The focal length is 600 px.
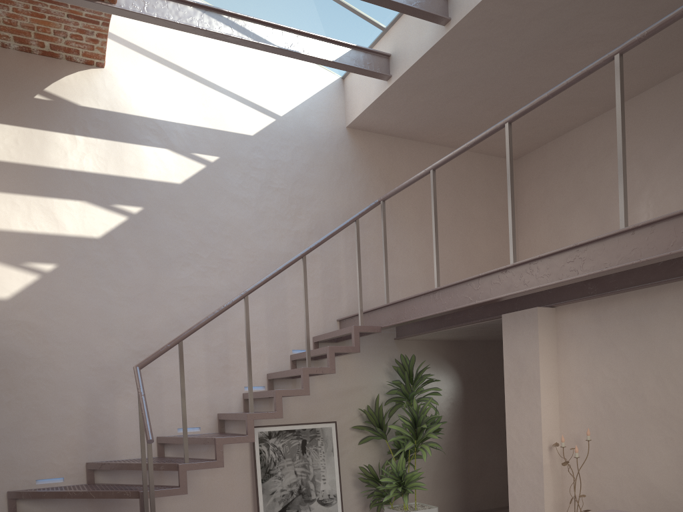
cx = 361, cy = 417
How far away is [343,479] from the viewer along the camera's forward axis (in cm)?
637

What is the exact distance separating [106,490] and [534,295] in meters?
3.70

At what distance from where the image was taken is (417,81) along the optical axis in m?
5.51

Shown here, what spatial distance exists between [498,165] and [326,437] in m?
4.03

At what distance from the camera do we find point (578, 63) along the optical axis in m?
5.31

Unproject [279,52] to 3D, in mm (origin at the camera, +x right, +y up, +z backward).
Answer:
(-690, 3066, -5075)

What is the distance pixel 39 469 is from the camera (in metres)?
5.04

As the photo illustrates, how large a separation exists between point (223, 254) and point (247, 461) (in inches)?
78.7

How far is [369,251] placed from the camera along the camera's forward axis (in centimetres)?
651

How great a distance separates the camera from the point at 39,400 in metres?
5.04

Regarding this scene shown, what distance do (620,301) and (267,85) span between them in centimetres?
410

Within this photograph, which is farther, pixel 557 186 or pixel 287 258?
pixel 557 186

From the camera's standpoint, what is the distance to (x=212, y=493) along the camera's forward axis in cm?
572

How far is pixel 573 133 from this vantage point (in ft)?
21.8

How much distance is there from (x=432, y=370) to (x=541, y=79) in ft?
9.93

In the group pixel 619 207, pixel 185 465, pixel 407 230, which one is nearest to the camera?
pixel 619 207

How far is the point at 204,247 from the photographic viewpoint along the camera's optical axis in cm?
568

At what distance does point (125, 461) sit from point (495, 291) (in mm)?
3369

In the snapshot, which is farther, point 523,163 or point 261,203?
point 523,163

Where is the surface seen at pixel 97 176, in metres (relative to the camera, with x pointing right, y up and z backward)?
(-2.29, 2.09, -5.24)

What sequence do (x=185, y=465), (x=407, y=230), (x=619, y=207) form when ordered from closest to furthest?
(x=619, y=207) < (x=185, y=465) < (x=407, y=230)

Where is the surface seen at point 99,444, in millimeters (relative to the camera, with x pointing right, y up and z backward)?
(-2285, -234, -5254)

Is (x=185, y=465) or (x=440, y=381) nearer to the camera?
(x=185, y=465)
